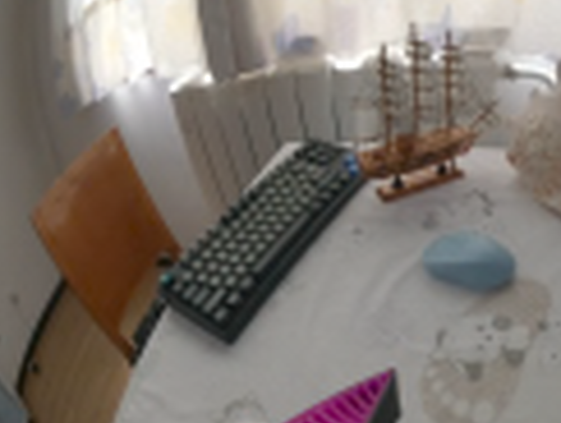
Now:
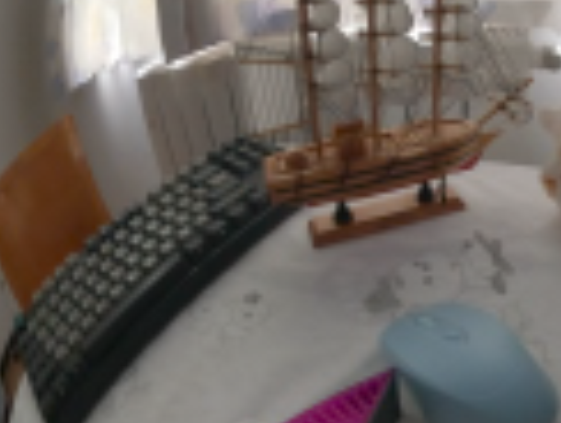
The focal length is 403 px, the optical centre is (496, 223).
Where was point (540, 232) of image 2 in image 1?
[507, 185]
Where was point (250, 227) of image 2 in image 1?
[345, 194]
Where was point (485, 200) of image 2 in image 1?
[475, 170]
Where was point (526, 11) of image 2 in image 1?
[492, 37]
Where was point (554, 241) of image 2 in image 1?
[515, 189]
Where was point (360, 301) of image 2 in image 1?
[419, 225]
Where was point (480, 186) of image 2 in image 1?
[473, 162]
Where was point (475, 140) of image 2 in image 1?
[469, 137]
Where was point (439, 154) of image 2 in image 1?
[450, 147]
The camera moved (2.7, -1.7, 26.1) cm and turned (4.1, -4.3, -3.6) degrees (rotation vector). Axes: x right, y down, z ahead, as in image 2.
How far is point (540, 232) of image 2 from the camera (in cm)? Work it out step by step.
Match in image 1: (507, 185)
Lens distortion: small
Without the rotation = (507, 185) rotated by (-4.1, 4.3, 3.6) degrees = (539, 216)
Shift in y = 216 - 232 = -16 px
Pixels from centre = 216 - 223 = -7 px
Depth = (focal length * move down - pixels from centre * move ahead) / shift = (403 * (-1.7) - (-7) * 26.1) / (-16) = (-685.1 - (-182.7)) / (-16) = -502.4 / (-16) = 31.4 cm
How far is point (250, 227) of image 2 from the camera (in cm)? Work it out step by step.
Match in image 1: (345, 194)
Lens distortion: too large to triangulate
Depth ≈ 27.3 cm
